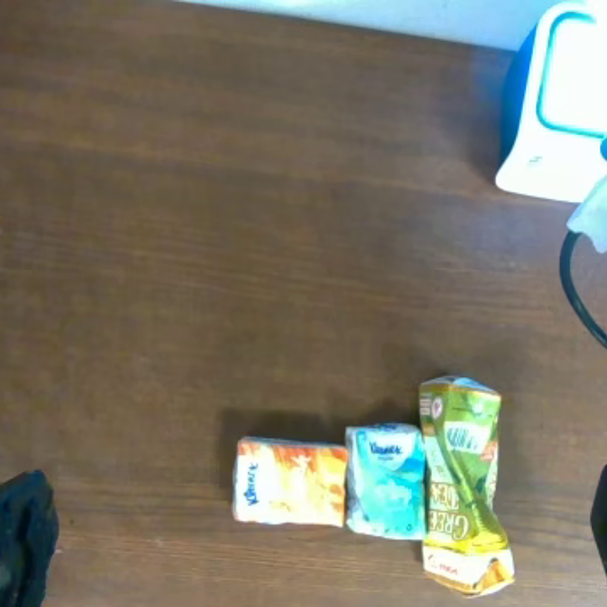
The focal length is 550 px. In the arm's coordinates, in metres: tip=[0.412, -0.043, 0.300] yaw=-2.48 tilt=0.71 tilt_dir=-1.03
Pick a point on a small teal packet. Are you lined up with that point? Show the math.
Small teal packet: at (385, 472)
Spot straight below the gripper: (285, 459)
Error right in the picture ≈ 0.067 m
Error up in the picture ≈ -0.009 m
Picture right, in the arm's axes = (cos(yaw), sin(yaw)) = (cos(-2.48), sin(-2.48)) = (-0.789, -0.614)
Picture up, in the arm's axes = (-sin(yaw), cos(yaw)) = (0.614, -0.789)
Move = error right × picture right + error up × picture up = 0.067 × (-0.789, -0.614) + (-0.009) × (0.614, -0.789) = (-0.058, -0.034) m
New position = tip + move = (0.412, -0.043) + (-0.058, -0.034) = (0.354, -0.077) m
Distance to move = √((-0.058)² + (-0.034)²) = 0.067 m
Lined up (within 0.02 m)? 0.067 ≥ 0.02, so no
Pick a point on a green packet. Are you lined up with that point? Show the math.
Green packet: at (467, 548)
Spot straight below the gripper: (285, 459)
Error right in the picture ≈ 0.117 m
Error up in the picture ≈ -0.055 m
Picture right, in the arm's axes = (cos(yaw), sin(yaw)) = (cos(-2.48), sin(-2.48)) = (-0.789, -0.614)
Picture up, in the arm's axes = (-sin(yaw), cos(yaw)) = (0.614, -0.789)
Move = error right × picture right + error up × picture up = 0.117 × (-0.789, -0.614) + (-0.055) × (0.614, -0.789) = (-0.126, -0.028) m
New position = tip + move = (0.412, -0.043) + (-0.126, -0.028) = (0.286, -0.071) m
Distance to move = √((-0.126)² + (-0.028)²) = 0.129 m
Lined up (within 0.02 m)? 0.129 ≥ 0.02, so no
